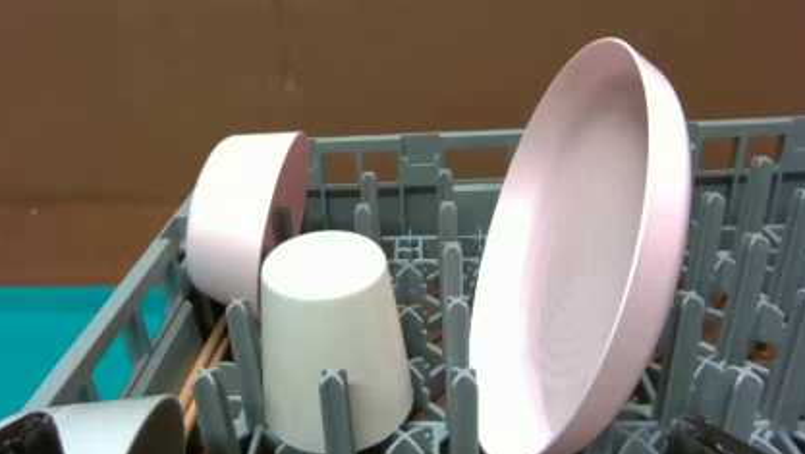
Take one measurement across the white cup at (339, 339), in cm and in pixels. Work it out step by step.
Physical size ≈ 6.4 cm
Edge pixels: (263, 350), (401, 331)
Size in pixels = √((401 - 263)² + (350 - 331)²) = 139 px
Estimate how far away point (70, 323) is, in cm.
45.9
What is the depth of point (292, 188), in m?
0.385
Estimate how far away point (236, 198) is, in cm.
33.5
